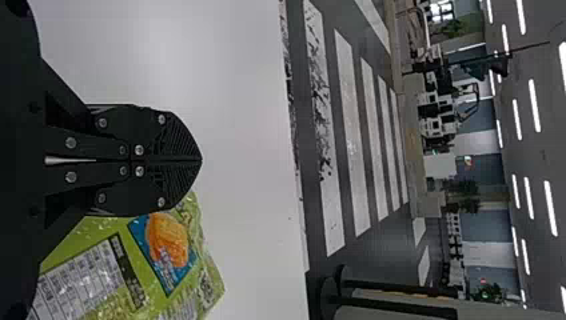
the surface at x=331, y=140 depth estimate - 2.72 meters
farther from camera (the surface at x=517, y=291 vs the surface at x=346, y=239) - the surface at x=517, y=291
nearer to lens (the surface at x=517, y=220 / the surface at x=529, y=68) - the surface at x=529, y=68
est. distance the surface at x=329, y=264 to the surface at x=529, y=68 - 7.57 meters
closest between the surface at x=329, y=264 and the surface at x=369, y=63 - the surface at x=329, y=264
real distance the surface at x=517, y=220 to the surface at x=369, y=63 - 10.57 meters
